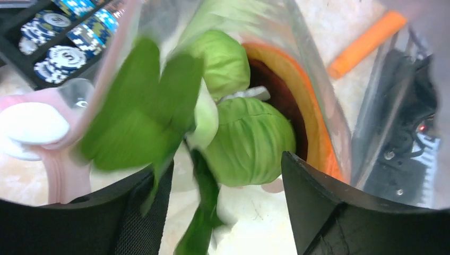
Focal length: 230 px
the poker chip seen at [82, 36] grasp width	2.4 cm
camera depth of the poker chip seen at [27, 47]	28.5 cm
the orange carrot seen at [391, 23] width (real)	3.1 cm
